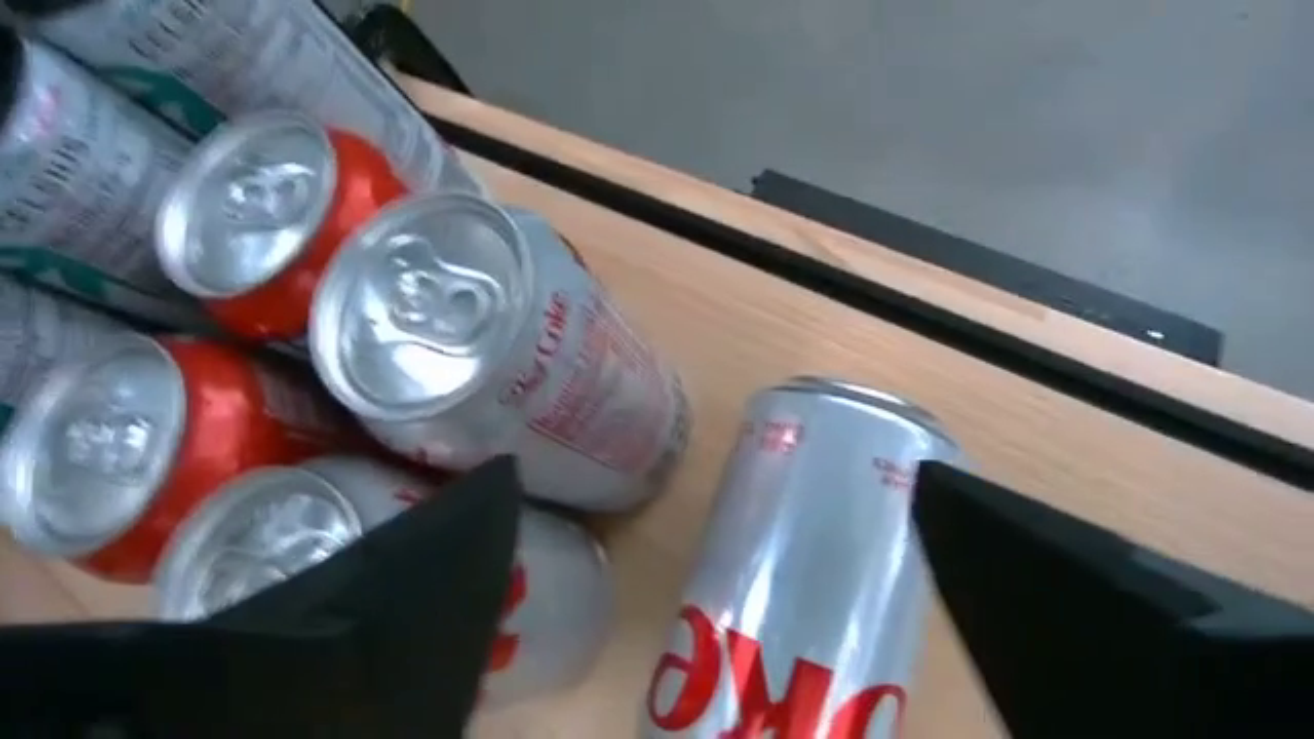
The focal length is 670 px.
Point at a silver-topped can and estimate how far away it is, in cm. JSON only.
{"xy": [481, 356], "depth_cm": 13.9}
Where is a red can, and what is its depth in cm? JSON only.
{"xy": [284, 181], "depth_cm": 17.1}
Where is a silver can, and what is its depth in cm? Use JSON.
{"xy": [795, 639], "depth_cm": 15.9}
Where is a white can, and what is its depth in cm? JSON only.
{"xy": [212, 58], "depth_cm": 18.0}
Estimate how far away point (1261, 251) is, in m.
1.049
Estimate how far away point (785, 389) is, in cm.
18.8
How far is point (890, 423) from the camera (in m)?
0.176
